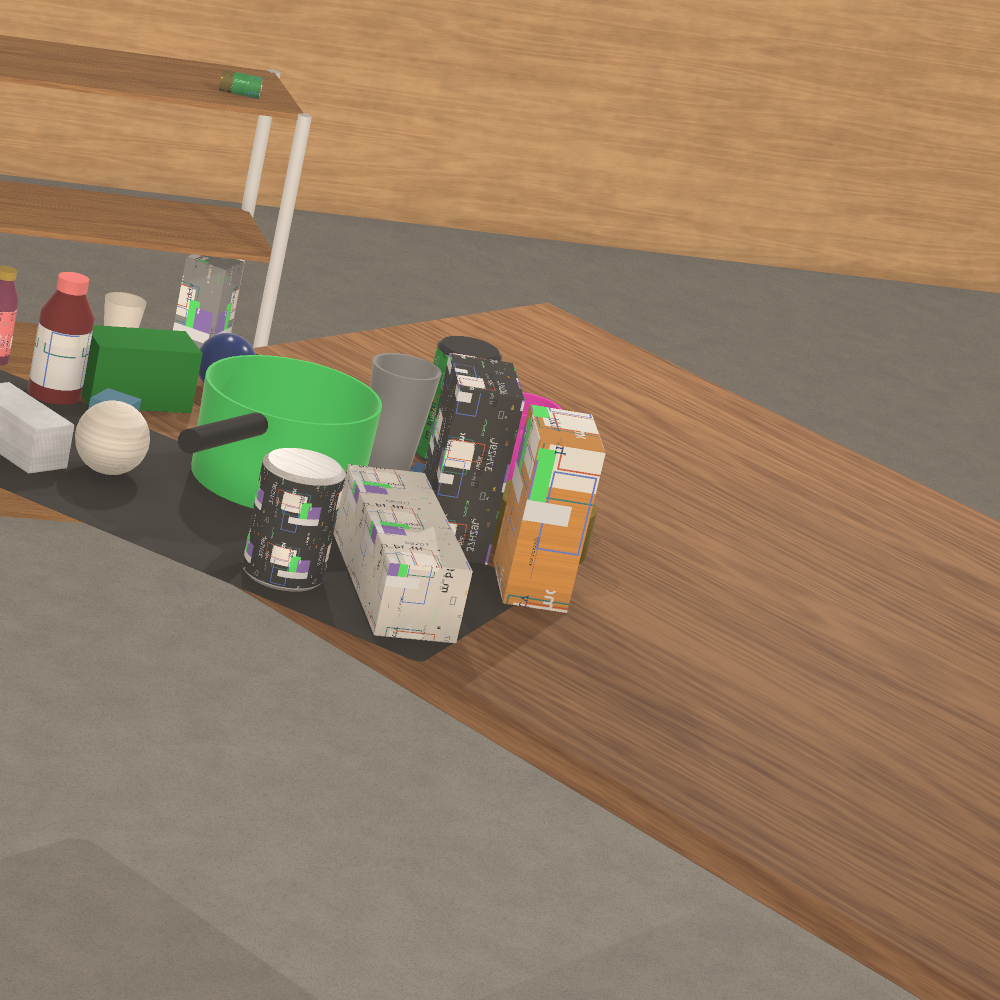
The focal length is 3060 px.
1. How about the bottle, does it exceed 0.28 ft across?
no
2. How about the can at (293, 519), does it exceed 0.54 ft across?
no
3. How about the box at (402, 554), does it exceed 0.6 ft across?
no
4. What distance separates the pot at (267, 433) from the bottle at (62, 342), in feet?
0.9 ft
